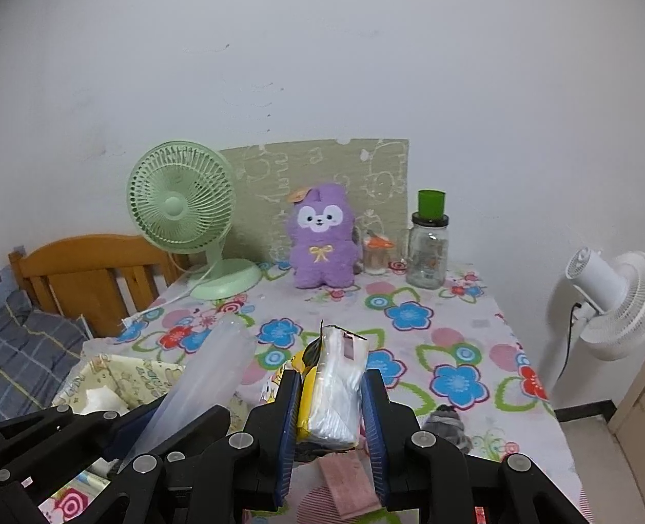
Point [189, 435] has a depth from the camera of 4.1 inches.
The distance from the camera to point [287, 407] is 3.6 inches.
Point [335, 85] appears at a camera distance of 23.9 inches.
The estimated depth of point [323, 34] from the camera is 22.0 inches.
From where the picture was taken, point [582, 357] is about 31.0 inches away.
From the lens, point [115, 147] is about 27.4 inches away.
